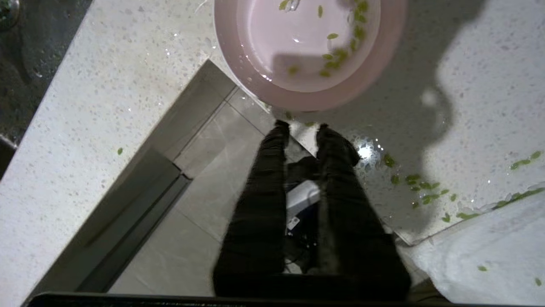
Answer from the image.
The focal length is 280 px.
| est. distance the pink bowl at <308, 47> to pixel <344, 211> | 0.167 m |
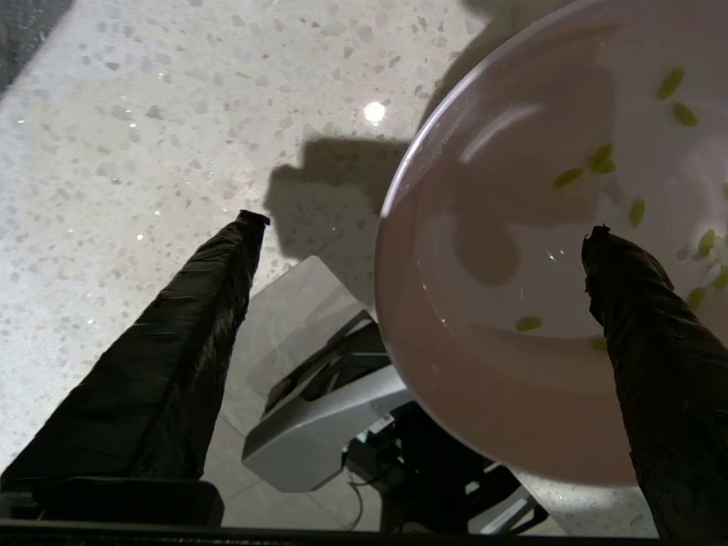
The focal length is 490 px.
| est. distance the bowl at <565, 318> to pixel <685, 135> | 0.061 m |
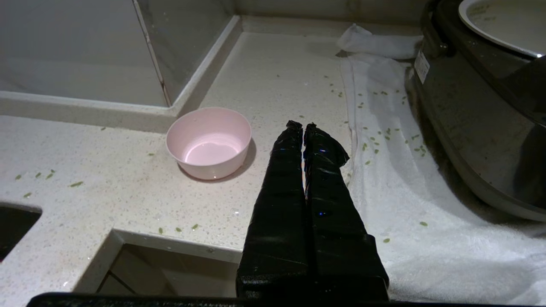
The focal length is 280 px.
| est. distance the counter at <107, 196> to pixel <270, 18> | 0.568 m |
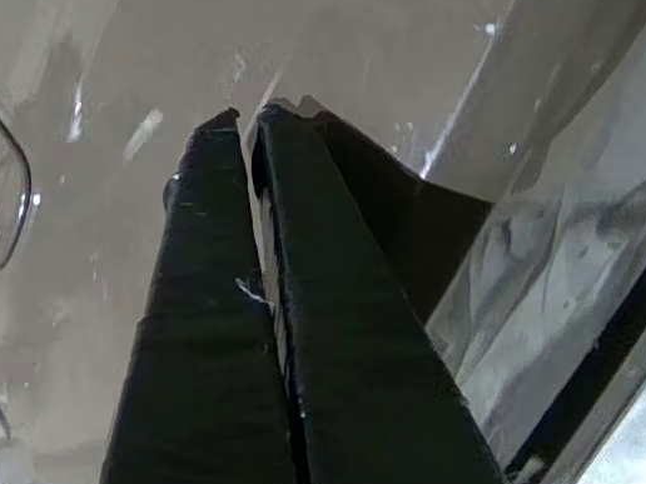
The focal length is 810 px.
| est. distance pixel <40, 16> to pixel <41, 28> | 0.004 m |
